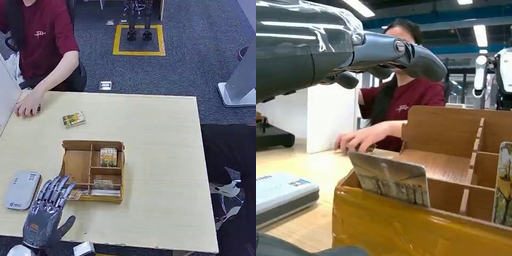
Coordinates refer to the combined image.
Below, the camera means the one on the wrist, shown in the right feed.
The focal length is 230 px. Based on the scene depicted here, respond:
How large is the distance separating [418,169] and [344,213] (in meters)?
0.073

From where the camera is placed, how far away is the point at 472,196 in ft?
0.552

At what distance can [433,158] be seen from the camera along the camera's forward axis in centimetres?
28.5

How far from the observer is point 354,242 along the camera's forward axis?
16.6 cm

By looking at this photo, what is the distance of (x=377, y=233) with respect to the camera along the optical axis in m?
0.156

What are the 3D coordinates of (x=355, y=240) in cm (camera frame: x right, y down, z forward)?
(-2.0, 8.1, 16.5)

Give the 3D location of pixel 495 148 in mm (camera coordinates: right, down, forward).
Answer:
(131, 24, 272)

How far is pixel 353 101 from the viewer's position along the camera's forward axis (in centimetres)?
69.6

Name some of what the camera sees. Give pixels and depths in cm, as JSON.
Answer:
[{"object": "card", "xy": [390, 177], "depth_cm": 14.6}]

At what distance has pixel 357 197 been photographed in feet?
0.540

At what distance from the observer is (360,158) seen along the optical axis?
148 millimetres

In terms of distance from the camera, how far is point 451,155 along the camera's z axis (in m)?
0.293

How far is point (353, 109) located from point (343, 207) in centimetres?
54.4
